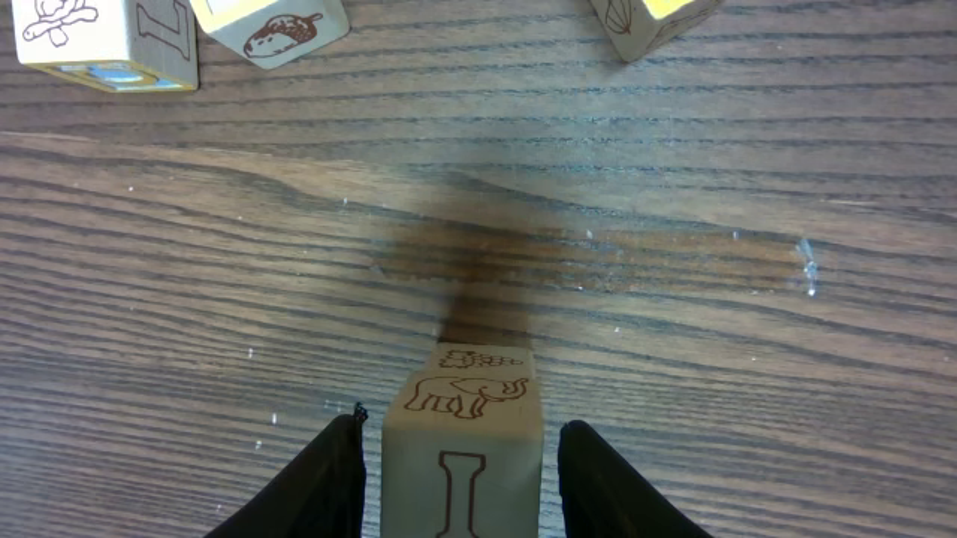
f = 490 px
### Does a tool sliding straight from the turtle cube at column 271, row 30 to the pale wooden cube at column 643, row 23 move toward the image's right edge?
Yes.

### When the gripper slides sideways to push the turtle cube at column 271, row 30, which side of the gripper leads, right or left, from the camera's view?
Left.

### If you read the photo like a line of English text, does the pale wooden cube at column 643, row 23 come after or before the middle?
After.

